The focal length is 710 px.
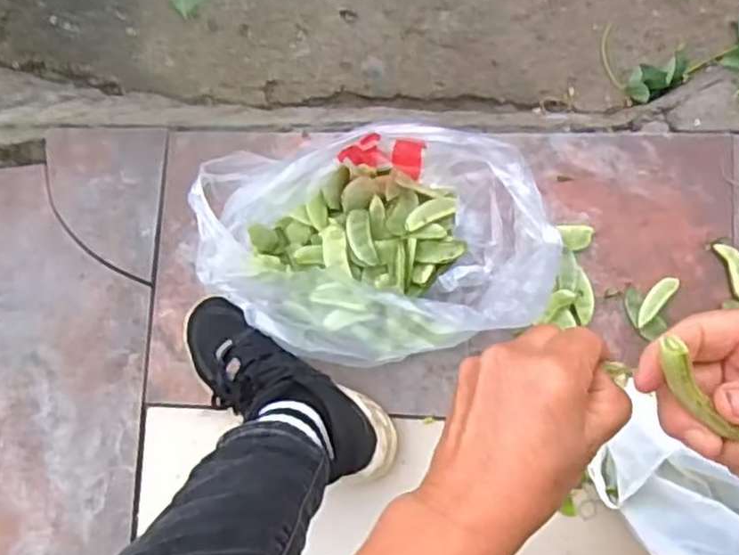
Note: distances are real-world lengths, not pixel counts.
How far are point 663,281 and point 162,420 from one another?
52.0cm

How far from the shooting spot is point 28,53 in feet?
3.004

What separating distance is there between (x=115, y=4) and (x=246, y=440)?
62.6 cm

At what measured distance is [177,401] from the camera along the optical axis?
735 mm

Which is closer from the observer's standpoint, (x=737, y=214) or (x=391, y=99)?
(x=737, y=214)

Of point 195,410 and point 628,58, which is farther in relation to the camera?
point 628,58

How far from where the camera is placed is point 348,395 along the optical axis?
0.657 meters

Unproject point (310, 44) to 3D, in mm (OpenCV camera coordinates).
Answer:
(-69, -279, 879)

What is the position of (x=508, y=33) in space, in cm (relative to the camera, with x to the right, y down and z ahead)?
(16.4, -28.4, 84.0)

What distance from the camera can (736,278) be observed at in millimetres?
663

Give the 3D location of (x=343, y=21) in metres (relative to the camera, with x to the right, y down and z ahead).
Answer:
(-0.030, -0.306, 0.877)

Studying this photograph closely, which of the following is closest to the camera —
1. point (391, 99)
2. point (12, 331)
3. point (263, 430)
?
point (263, 430)

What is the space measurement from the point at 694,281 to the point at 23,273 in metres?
0.689

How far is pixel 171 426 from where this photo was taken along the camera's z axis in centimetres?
72.8

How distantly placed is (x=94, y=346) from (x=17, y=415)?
10.3 centimetres

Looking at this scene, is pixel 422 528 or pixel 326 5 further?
pixel 326 5

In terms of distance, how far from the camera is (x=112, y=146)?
78.4 centimetres

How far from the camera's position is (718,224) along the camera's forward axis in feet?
2.252

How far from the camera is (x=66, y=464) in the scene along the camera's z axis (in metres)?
0.726

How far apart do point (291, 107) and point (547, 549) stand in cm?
55.7

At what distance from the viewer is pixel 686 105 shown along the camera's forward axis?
29.35 inches

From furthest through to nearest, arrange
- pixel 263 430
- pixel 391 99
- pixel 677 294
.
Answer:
1. pixel 391 99
2. pixel 677 294
3. pixel 263 430

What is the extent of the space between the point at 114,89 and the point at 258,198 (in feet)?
1.164
